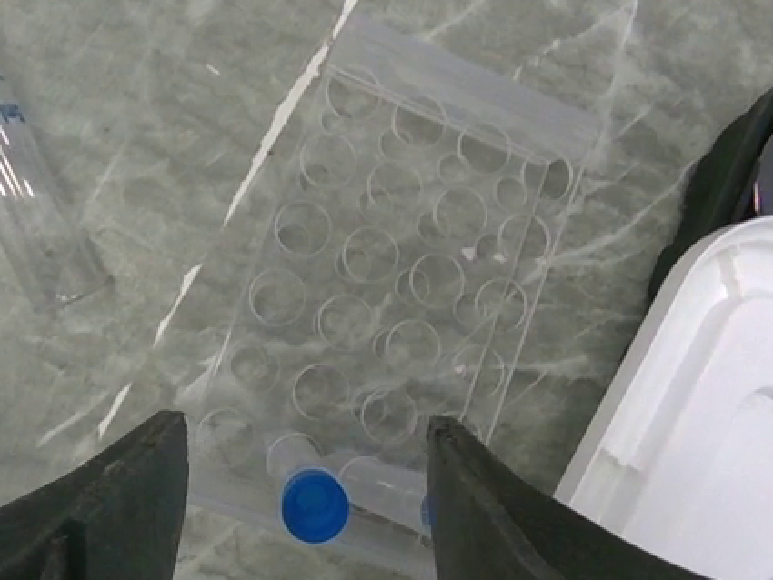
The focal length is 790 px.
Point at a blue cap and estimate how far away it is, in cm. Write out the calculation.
Location: (317, 510)
Endpoints: (314, 470), (314, 542)
Apparent size = 542 - 470 = 72 px
Actual size ≈ 1.4 cm
Depth = focal length × actual size / apparent size = 790 × 1.4 / 72 = 15.4 cm
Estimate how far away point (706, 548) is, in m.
0.213
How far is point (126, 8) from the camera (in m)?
0.229
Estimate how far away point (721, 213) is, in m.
0.228
